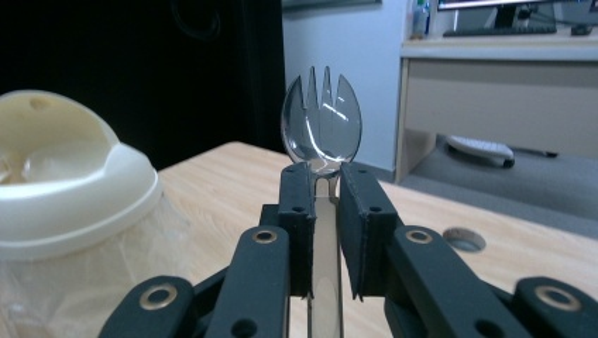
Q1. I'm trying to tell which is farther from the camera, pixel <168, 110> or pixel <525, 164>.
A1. pixel <525, 164>

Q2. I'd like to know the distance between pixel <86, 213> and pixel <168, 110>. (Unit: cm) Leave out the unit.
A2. 138.1

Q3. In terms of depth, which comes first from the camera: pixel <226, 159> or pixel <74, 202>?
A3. pixel <74, 202>

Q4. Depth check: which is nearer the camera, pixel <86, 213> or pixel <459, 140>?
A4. pixel <86, 213>

